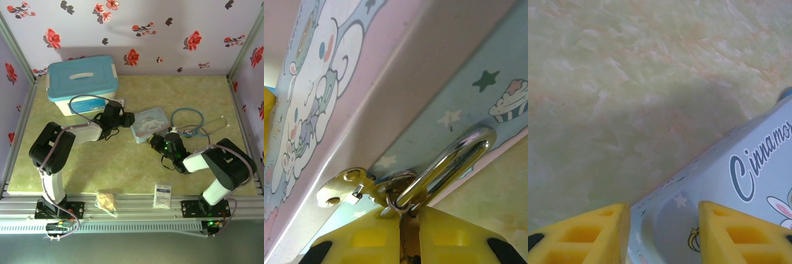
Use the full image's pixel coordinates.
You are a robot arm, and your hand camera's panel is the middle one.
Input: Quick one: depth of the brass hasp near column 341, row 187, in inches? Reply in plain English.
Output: Roughly 2.9 in.
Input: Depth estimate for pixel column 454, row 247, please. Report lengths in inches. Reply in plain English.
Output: Its depth is about 2.3 in.
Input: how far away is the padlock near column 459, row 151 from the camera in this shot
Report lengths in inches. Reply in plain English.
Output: I'd say 2.8 in.
